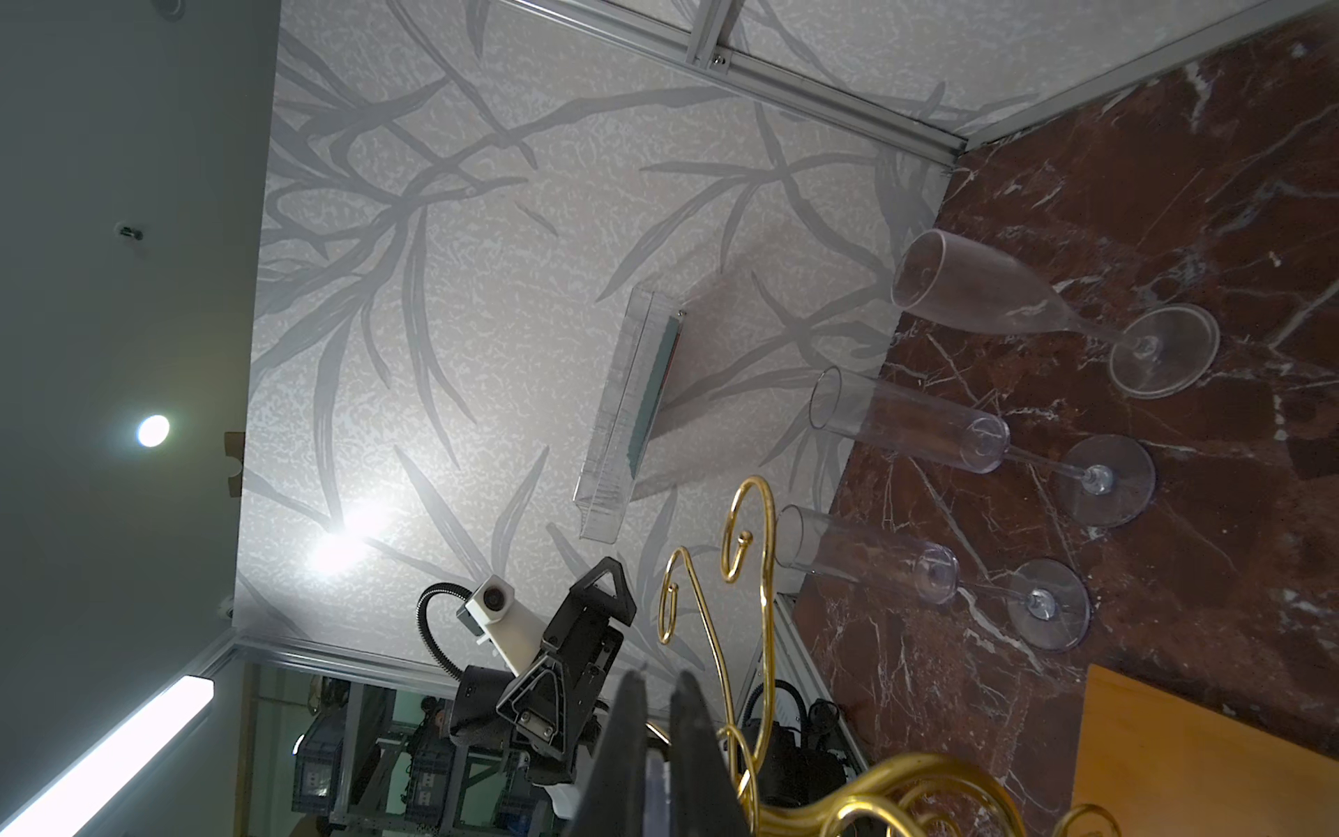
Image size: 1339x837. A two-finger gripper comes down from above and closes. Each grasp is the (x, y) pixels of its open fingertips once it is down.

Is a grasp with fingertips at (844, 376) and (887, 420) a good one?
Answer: Yes

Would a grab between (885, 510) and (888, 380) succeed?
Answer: No

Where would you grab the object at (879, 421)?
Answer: [[847, 453], [875, 363]]

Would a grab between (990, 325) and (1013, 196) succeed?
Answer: No

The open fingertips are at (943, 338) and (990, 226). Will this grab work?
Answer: Yes

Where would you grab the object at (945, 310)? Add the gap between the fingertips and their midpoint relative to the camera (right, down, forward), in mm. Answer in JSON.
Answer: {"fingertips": [[926, 334], [983, 225]], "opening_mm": 75, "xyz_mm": [218, -94, 339]}

